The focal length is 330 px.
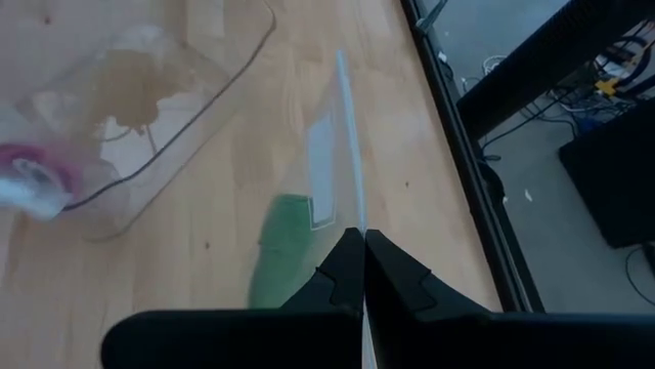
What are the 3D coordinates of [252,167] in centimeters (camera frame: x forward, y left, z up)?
(35.0, 8.2, 2.0)

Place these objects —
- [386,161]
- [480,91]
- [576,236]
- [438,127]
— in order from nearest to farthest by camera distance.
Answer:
1. [386,161]
2. [438,127]
3. [480,91]
4. [576,236]

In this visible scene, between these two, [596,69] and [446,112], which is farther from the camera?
[596,69]

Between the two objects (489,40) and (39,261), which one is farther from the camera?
(489,40)

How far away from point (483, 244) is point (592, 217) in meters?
1.856

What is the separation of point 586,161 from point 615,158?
0.442ft

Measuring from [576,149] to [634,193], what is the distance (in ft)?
1.154

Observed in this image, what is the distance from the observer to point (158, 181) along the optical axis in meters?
0.311

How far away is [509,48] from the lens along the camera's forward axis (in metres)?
2.325

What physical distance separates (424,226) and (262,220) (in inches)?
7.56

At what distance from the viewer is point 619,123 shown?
5.426 feet

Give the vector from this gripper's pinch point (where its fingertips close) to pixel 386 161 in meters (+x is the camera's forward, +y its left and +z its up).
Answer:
(0.309, -0.060, 0.050)

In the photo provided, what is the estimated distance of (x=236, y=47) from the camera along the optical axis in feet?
1.340

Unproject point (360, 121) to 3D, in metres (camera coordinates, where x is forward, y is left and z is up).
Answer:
(0.431, -0.039, 0.084)

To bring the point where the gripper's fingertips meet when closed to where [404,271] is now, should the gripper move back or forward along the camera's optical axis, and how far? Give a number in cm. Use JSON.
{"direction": "back", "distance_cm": 3.5}

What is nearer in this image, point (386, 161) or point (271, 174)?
point (271, 174)

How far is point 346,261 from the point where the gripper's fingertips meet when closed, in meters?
0.031

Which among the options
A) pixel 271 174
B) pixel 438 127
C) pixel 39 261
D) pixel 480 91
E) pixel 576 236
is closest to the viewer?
pixel 39 261

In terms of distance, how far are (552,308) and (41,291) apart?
174.4 cm

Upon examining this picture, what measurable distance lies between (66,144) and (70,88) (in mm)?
61

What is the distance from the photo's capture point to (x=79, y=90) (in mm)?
320

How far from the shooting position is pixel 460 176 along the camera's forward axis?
45.0cm

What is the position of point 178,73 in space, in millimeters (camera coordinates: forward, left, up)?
(365, 168, 125)

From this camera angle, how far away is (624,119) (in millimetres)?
1630

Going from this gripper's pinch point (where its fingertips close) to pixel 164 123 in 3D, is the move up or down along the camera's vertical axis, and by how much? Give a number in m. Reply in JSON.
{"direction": "up", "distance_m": 0.083}

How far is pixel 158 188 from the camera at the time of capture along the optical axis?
309 mm

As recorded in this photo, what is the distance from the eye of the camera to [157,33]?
37.6 centimetres
